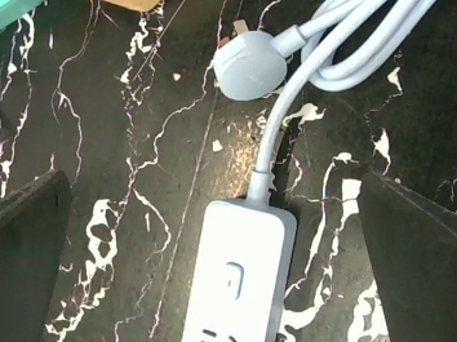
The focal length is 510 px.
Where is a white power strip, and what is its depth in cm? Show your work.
Location: (233, 319)
Edge pixels: (188, 308), (278, 325)
Apparent size = sqrt((278 - 188)^2 + (325 - 308)^2) = 92 px
Actual size ≈ 4.7 cm
Distance = focal length * actual size / apparent size = 510 * 4.7 / 92 = 26.1 cm
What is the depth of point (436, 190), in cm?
24.1
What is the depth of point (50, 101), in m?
0.342
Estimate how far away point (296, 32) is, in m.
0.248
